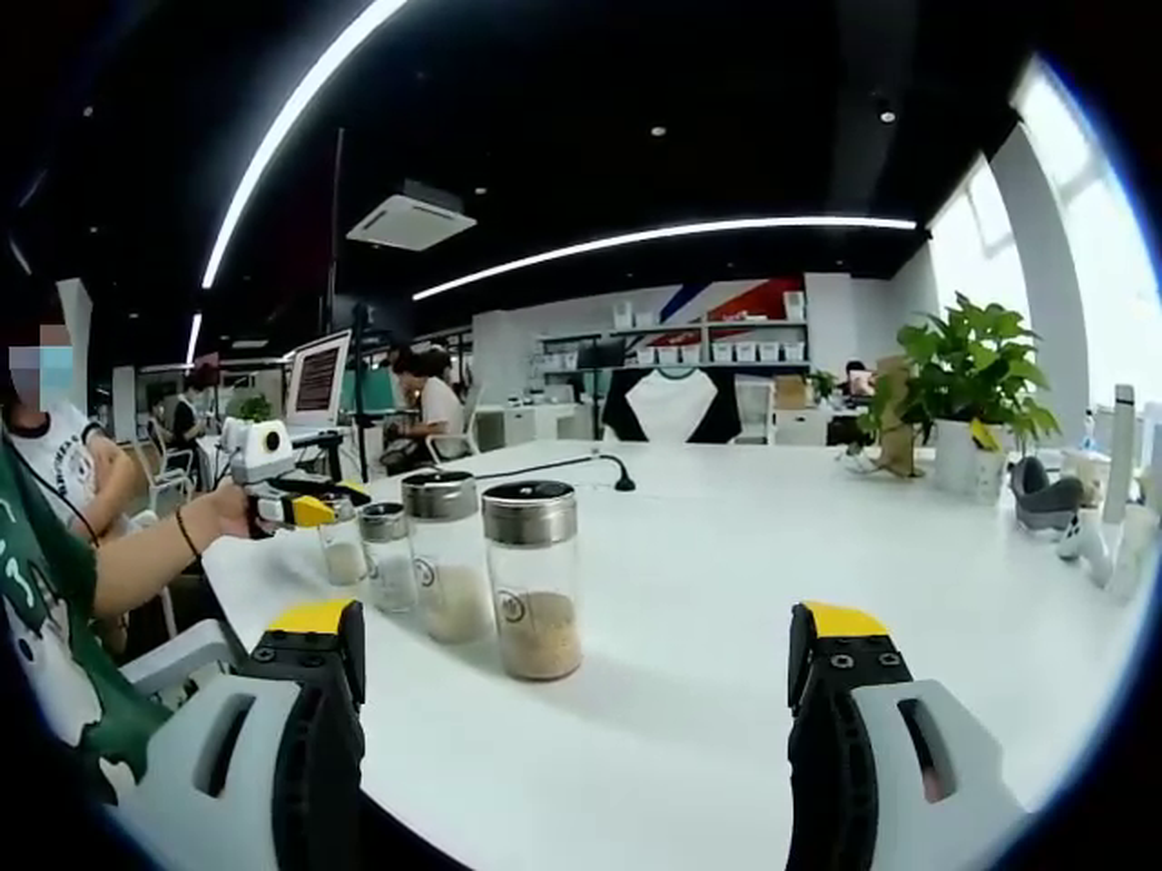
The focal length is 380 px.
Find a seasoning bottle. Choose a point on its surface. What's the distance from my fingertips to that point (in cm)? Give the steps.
Where the fingertips would meet: pixel (609, 592), depth ≈ 12.8 cm
Seasoning bottle: pixel (531, 516), depth ≈ 18.9 cm
Ahead = object depth − fingertip depth = 18.9 − 12.8 = 6.1 cm
Right of the fingertips ≈ -3.5 cm
Down from the fingertips ≈ -1.5 cm
Distance = √(ahead² + right² + down²) = √(6.1² + (-3.5)² + (-1.5)²) = 7.2 cm
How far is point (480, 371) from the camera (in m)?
5.991
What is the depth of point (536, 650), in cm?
20.0
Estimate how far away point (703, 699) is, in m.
0.176
